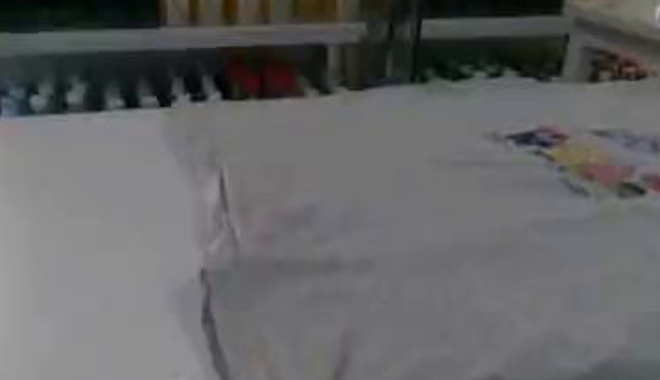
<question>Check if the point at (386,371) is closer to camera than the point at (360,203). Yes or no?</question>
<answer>yes</answer>
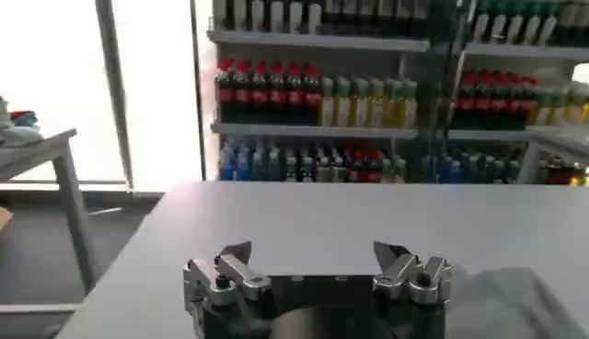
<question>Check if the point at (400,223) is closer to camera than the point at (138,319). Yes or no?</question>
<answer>no</answer>
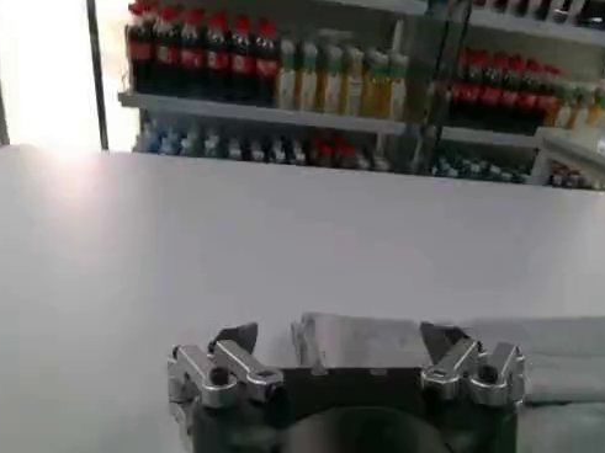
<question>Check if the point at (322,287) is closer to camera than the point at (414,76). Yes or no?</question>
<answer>yes</answer>
